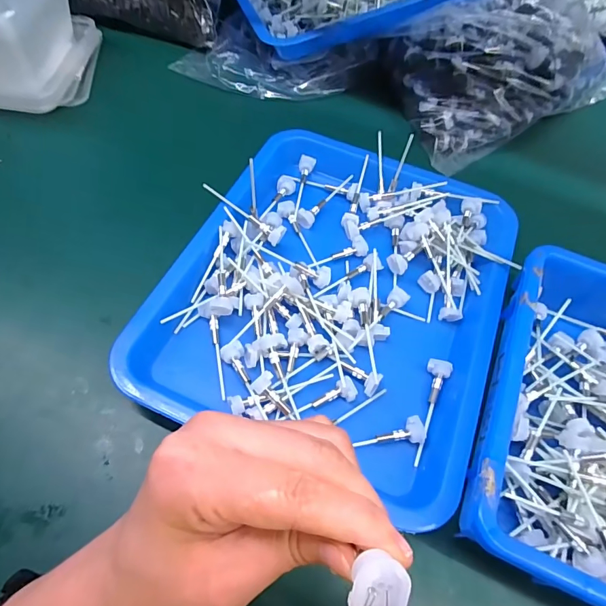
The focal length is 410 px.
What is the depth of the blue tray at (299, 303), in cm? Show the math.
Endpoints: (117, 337), (461, 500)
True size ≈ 33.1 cm
Apparent size = √((461 - 117)² + (500 - 337)²) = 381 px
Depth = focal length × true size / apparent size = 410 × 33.1 / 381 = 35.6 cm
